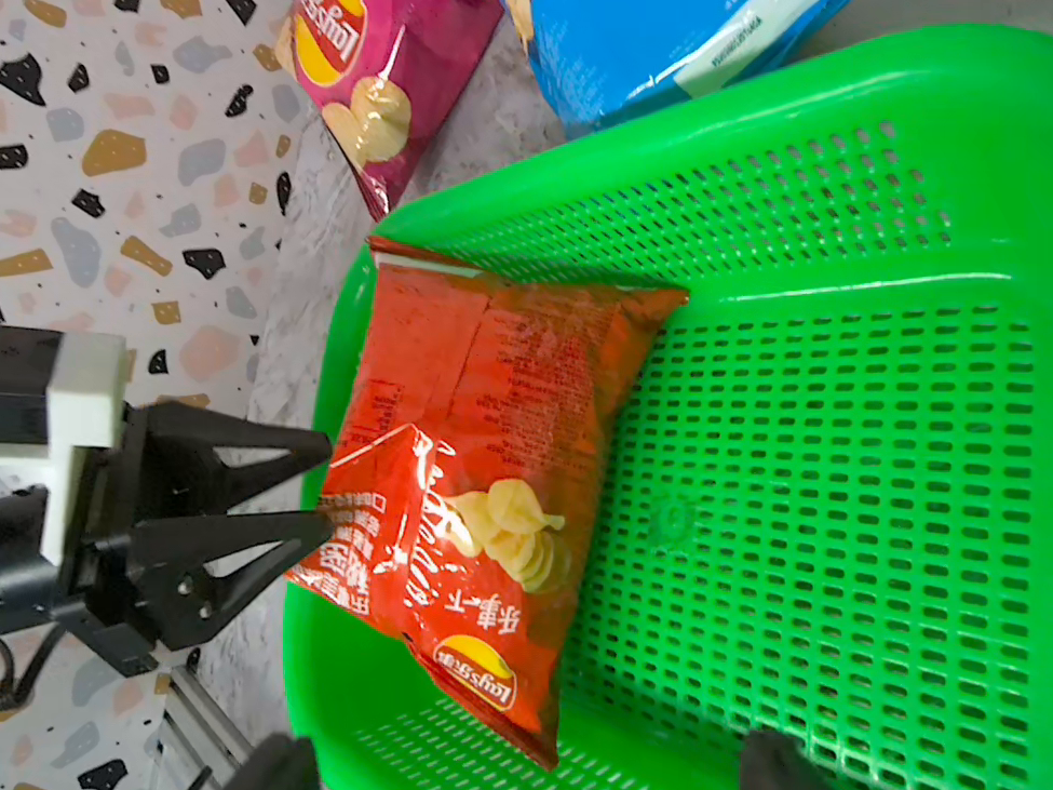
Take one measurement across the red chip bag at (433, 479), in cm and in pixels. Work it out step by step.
Real size ≈ 12.5 cm
Edges: (335, 452), (593, 524)
Size in pixels = √((593 - 335)² + (524 - 452)²) = 268 px
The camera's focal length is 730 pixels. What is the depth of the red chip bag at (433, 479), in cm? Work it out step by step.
Distance from the camera = focal length × real size / size in pixels = 730 × 12.5 / 268 = 34.0 cm
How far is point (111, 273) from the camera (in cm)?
73.5
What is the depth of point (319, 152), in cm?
74.6
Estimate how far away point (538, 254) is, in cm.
36.7
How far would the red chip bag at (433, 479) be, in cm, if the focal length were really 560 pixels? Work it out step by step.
Distance from the camera = focal length × real size / size in pixels = 560 × 12.5 / 268 = 26.1 cm
